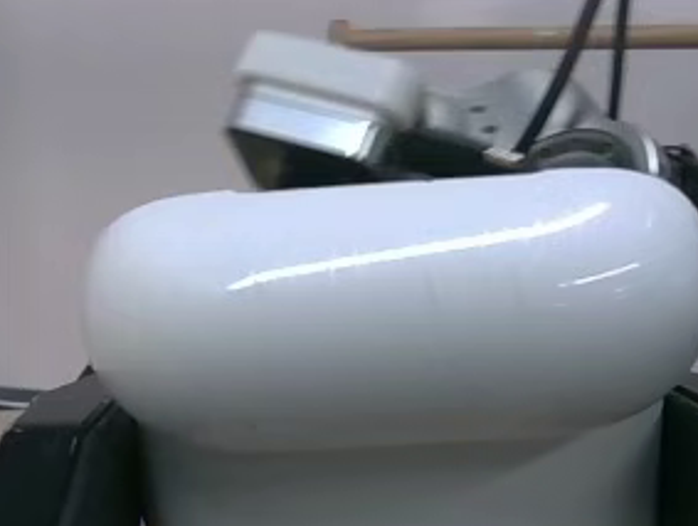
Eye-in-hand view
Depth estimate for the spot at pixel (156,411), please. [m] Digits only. 0.080
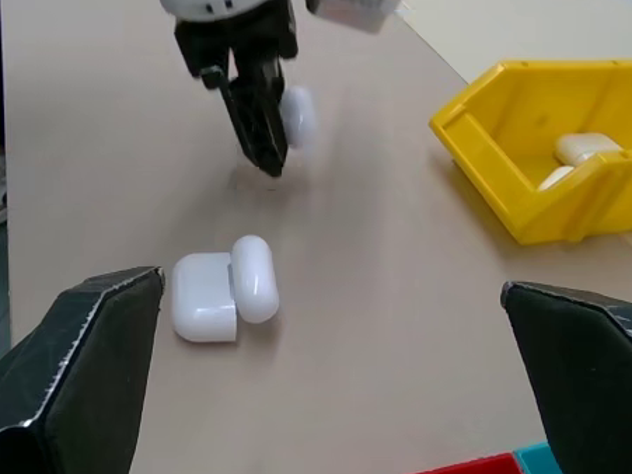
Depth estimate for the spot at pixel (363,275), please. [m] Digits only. 0.314
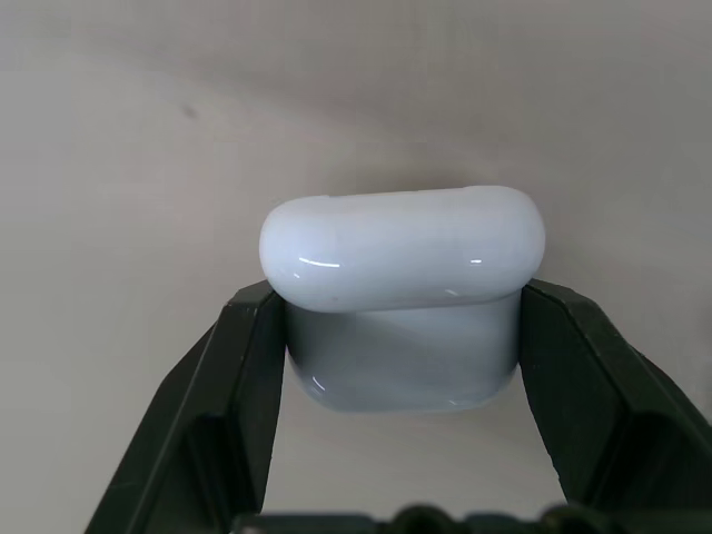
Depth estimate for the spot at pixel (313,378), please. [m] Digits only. 0.093
